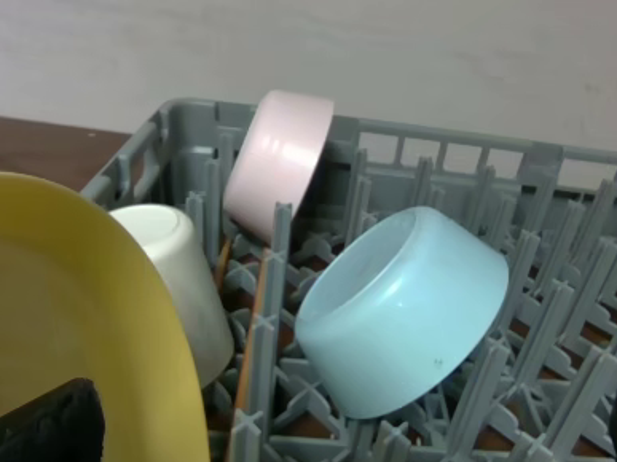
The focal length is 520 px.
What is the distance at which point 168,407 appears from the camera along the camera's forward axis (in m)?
0.214

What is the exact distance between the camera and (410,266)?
22.7cm

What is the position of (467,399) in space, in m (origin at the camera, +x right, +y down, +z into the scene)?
(0.078, 0.083, 0.248)

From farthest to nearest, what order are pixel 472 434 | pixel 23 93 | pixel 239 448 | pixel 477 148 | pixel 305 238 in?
pixel 23 93 > pixel 477 148 > pixel 305 238 > pixel 472 434 > pixel 239 448

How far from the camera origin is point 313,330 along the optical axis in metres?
0.249

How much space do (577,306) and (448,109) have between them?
1.002 ft

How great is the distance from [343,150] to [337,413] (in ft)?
0.812

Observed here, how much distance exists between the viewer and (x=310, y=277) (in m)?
0.377

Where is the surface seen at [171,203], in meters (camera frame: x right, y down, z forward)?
(-0.115, -0.024, 0.448)

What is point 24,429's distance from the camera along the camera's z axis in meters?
0.084

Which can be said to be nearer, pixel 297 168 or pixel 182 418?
pixel 182 418

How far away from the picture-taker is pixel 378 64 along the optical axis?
568 millimetres

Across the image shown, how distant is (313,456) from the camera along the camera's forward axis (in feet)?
0.864

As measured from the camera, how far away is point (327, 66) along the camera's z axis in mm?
574

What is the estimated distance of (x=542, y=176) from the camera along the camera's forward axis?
1.543ft

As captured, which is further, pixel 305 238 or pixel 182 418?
pixel 305 238

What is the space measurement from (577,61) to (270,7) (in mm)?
339

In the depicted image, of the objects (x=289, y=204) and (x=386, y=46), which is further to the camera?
(x=386, y=46)

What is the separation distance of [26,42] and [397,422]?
56.7 cm

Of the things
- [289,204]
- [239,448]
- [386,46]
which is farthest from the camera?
[386,46]

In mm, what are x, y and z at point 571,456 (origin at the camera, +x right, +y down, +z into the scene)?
(144, 123, 271)

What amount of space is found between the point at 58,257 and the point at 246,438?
0.283 ft

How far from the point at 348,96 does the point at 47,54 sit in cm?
33.9
